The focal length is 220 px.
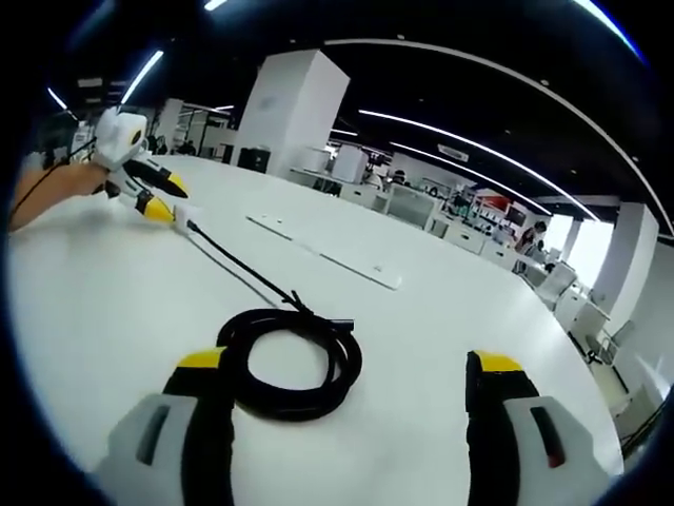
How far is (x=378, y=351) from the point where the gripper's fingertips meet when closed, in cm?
5.8

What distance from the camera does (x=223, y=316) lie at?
0.15 m

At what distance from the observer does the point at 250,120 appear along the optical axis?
2671 mm

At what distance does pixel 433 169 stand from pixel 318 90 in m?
3.57

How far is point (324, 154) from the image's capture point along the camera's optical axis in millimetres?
2544

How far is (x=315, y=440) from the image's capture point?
0.09 m

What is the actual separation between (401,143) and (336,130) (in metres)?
1.70

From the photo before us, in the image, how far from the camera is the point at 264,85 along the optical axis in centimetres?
244.7

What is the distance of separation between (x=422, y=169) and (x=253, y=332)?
5.77 m

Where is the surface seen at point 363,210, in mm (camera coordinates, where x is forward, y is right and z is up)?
(835, 56, 178)

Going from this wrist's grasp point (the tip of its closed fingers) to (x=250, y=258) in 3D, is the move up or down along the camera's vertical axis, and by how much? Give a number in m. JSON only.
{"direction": "up", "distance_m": 0.053}

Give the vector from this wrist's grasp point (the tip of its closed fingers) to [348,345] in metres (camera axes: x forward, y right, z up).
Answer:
(0.027, -0.012, -0.009)

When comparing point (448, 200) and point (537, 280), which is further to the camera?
point (448, 200)

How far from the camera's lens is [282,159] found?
2670mm

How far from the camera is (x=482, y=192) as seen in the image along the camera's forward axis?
4724 mm

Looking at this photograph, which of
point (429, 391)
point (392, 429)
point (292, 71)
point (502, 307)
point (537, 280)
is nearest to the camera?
point (392, 429)

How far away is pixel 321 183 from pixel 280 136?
946mm

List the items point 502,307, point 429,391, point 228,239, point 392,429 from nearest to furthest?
1. point 392,429
2. point 429,391
3. point 228,239
4. point 502,307

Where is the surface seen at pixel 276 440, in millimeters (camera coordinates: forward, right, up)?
(84, -39, -97)

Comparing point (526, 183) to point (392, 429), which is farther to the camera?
point (526, 183)

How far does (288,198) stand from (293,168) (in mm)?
2414

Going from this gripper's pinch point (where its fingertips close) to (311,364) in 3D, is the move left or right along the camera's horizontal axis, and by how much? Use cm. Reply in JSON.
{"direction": "left", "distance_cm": 3.8}

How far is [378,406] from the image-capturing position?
0.12 metres

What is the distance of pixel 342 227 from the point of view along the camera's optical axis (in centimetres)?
51.2

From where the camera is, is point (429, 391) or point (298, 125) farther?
point (298, 125)

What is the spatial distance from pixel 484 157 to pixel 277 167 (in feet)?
15.50

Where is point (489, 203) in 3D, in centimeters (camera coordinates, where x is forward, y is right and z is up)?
(471.6, 352.8, 133.8)
